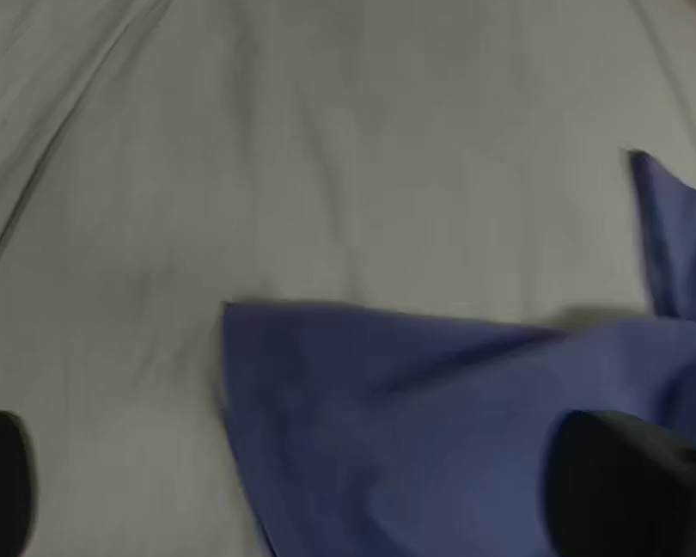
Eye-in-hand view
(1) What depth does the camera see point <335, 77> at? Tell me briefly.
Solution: Close to 27.1 cm.
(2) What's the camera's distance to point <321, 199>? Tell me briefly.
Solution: Approximately 23.4 cm.
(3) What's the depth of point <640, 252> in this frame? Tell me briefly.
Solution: It's 29.1 cm away.
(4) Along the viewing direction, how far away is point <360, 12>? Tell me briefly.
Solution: The camera is 30.6 cm from point <360, 12>.
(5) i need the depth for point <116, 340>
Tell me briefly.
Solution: Close to 17.9 cm.
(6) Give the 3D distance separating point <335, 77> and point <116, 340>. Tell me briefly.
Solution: Estimated: 19.1 cm.
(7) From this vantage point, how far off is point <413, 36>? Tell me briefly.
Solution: 31.1 cm from the camera.
